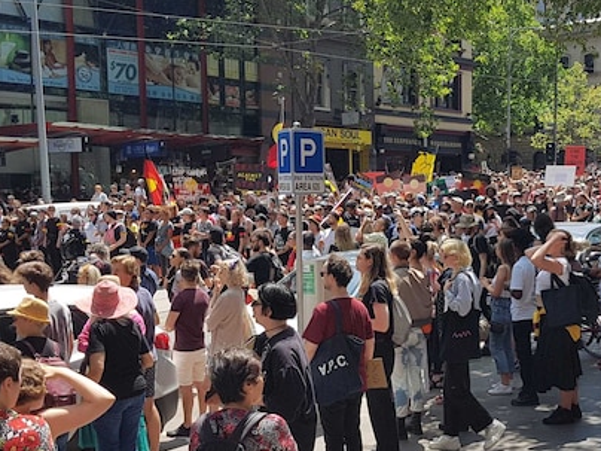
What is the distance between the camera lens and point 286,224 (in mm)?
17525

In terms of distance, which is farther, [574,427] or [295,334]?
[574,427]

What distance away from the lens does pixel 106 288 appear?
652 cm

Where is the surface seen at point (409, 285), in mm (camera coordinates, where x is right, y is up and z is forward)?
(946, -516, 7872)

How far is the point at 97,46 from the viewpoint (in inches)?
1490

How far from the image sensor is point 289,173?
971cm

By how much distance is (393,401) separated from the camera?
7.06m

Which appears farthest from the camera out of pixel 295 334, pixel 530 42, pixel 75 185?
pixel 530 42

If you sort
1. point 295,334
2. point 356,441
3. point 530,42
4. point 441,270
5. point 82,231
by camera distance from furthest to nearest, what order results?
point 530,42 → point 82,231 → point 441,270 → point 356,441 → point 295,334

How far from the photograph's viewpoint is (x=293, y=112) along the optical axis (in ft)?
122

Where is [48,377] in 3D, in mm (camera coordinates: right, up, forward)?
(-1058, -646, 4077)

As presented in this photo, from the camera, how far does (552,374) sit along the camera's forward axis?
813 centimetres

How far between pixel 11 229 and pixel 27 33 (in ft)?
56.4

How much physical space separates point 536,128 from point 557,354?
57.8 metres

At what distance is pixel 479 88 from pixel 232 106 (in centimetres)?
2030

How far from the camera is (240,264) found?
8200 millimetres

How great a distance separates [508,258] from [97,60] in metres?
31.1

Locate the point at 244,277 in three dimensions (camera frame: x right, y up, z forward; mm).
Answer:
(-468, -450, 8044)

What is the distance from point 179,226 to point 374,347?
36.5 ft

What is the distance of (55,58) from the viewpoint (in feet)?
120

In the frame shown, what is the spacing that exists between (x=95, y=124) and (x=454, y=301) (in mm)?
31456

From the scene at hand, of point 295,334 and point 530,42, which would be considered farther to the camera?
point 530,42

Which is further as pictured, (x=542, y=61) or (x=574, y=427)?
(x=542, y=61)
